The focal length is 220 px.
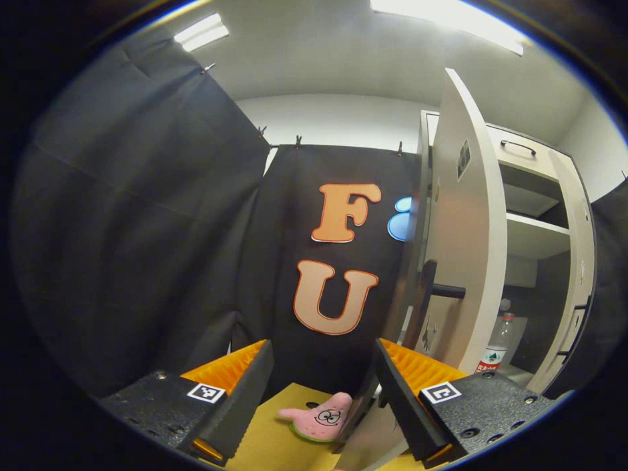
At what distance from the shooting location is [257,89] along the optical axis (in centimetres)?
164.3

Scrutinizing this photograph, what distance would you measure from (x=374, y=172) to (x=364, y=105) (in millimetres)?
984

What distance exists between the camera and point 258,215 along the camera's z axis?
0.93 m

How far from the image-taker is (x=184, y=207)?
59.1cm

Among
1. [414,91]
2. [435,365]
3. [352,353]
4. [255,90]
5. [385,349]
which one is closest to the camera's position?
[435,365]

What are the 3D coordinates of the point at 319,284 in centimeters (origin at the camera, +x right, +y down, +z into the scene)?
(2.0, 22.0, 82.1)

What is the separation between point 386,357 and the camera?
0.11 meters

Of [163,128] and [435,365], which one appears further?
[163,128]

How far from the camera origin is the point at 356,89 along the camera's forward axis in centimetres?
142.5

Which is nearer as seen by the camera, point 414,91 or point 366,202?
point 366,202

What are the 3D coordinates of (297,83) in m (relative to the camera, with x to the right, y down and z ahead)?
(-0.182, -1.611, 1.514)

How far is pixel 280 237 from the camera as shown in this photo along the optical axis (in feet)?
3.01

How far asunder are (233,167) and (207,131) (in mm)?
224

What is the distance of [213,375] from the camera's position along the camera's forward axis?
0.08m

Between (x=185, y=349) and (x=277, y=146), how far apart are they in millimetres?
1190

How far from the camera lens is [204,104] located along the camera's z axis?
21.81 inches

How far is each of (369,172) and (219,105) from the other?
73.3 centimetres

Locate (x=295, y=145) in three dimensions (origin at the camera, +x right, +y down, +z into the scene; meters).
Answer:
(-0.105, -0.569, 1.086)

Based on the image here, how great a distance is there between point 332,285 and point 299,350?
0.36m

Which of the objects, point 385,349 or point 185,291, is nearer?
point 385,349

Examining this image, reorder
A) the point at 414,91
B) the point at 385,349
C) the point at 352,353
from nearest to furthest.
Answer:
the point at 385,349, the point at 352,353, the point at 414,91

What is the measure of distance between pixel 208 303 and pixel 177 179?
50.4 cm

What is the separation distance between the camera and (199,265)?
0.67 m
